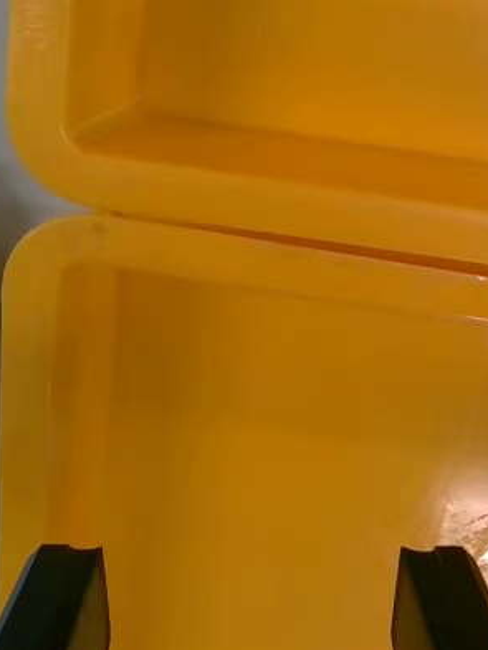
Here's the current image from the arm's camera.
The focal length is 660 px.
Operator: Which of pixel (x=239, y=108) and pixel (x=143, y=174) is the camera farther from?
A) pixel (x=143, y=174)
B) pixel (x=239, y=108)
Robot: B)
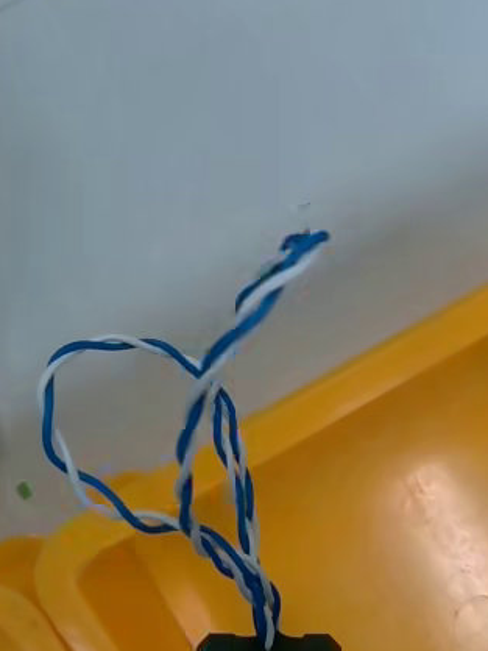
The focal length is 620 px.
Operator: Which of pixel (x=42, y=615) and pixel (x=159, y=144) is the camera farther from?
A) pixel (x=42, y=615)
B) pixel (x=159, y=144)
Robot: B)
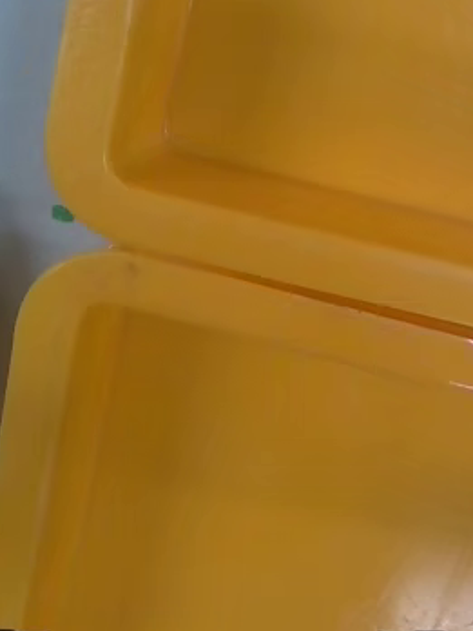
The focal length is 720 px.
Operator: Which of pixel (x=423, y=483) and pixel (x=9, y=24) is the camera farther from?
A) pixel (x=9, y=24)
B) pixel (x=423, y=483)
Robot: B)
